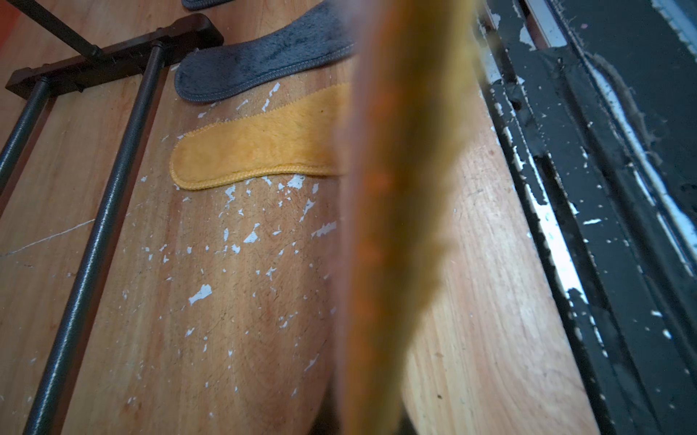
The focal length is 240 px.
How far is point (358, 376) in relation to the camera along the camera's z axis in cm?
14.2

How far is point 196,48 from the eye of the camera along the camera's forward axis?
0.845ft

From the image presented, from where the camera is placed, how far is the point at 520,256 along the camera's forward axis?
0.467ft

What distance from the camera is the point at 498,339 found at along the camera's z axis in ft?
0.434

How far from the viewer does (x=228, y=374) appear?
0.160 m

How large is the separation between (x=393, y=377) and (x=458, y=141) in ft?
0.481

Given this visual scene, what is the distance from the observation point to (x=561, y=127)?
0.162m

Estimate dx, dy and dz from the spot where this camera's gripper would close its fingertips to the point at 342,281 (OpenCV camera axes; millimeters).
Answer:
(-7, -6, 67)

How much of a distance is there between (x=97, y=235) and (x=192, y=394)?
155 millimetres

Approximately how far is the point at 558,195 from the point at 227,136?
0.837 feet

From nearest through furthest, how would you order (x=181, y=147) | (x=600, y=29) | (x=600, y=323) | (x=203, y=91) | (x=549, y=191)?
(x=600, y=323)
(x=549, y=191)
(x=600, y=29)
(x=181, y=147)
(x=203, y=91)

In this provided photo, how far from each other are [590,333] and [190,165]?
0.298 metres

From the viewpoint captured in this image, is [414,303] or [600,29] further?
[600,29]

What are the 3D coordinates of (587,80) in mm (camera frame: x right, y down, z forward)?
(161, -83, 167)

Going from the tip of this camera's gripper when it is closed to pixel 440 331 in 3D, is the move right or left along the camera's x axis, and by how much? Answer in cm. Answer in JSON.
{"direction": "right", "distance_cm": 5.0}

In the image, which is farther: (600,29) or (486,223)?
(600,29)

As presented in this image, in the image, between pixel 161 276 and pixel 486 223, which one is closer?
pixel 486 223

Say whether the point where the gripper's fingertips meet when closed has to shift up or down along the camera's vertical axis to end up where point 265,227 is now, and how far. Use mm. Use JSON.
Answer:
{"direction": "up", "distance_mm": 38}

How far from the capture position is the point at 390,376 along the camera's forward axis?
138 mm

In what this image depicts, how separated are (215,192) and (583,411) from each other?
27.0cm

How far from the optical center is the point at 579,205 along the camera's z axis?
146 mm

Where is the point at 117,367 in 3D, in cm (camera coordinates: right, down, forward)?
(-17.5, 11.0, 18.2)

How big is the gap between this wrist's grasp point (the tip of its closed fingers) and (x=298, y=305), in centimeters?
7.8

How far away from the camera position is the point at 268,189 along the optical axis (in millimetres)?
200

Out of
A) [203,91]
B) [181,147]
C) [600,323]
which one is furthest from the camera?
[203,91]

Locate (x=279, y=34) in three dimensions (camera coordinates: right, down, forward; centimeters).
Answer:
(-7.5, -16.7, 25.0)

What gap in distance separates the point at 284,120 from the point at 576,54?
8.86 inches
